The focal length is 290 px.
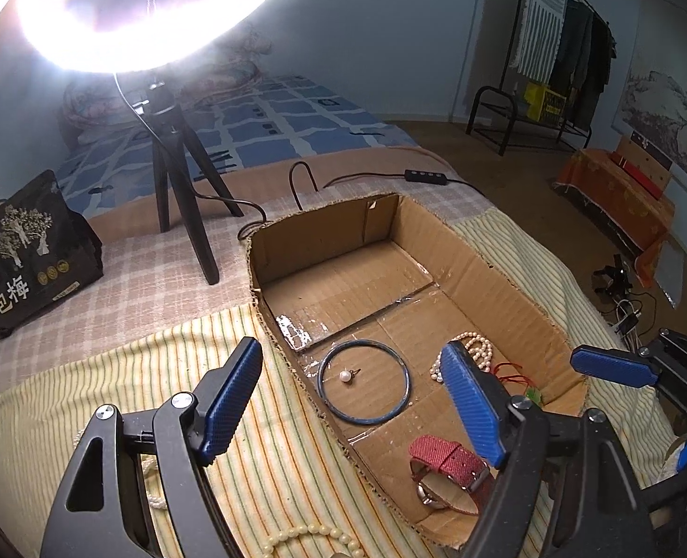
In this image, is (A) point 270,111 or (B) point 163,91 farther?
(A) point 270,111

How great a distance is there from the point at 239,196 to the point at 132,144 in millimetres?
517

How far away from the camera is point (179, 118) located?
0.20 m

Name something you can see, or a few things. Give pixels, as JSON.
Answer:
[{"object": "bead bracelet", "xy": [301, 537]}]

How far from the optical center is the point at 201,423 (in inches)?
2.69

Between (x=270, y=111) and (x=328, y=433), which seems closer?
(x=328, y=433)

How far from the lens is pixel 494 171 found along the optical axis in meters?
1.27

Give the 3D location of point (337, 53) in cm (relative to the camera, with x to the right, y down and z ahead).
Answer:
(-3.8, -120.1, 120.2)

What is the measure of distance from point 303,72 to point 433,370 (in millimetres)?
1557

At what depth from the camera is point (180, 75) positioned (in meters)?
0.64

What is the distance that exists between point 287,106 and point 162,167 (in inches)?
24.73

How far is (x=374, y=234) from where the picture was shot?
0.30 meters

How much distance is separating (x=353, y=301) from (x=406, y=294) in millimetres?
52

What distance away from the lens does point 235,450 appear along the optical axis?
0.556 feet

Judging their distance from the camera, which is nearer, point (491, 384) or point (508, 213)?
point (491, 384)

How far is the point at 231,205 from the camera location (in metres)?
0.34

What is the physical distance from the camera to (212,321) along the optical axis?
23.5 centimetres

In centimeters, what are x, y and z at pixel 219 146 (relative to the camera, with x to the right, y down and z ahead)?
(-26.4, -27.8, 52.8)
